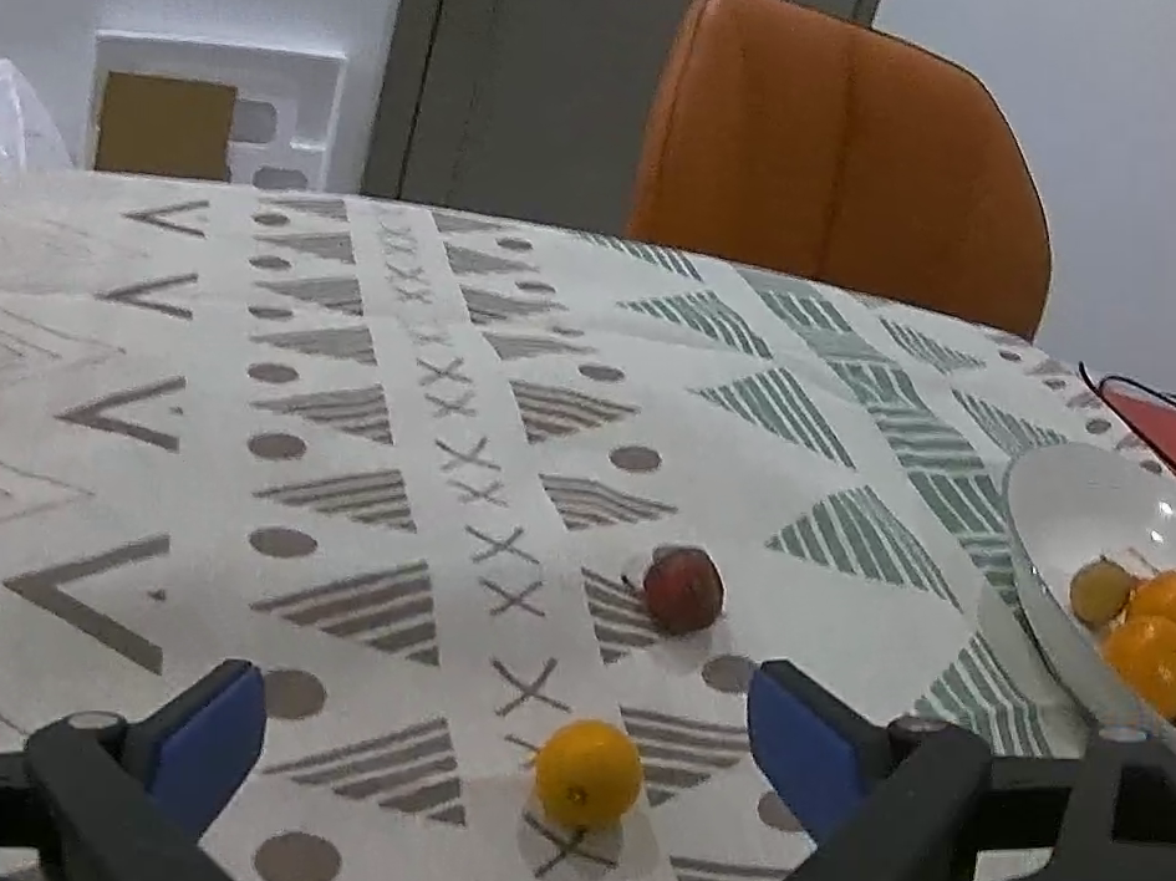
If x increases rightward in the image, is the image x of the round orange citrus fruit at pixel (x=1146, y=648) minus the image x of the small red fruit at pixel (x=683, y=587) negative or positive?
positive
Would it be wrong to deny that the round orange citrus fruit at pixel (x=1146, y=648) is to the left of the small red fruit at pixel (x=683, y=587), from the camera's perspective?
no
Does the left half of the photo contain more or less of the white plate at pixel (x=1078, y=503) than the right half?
less
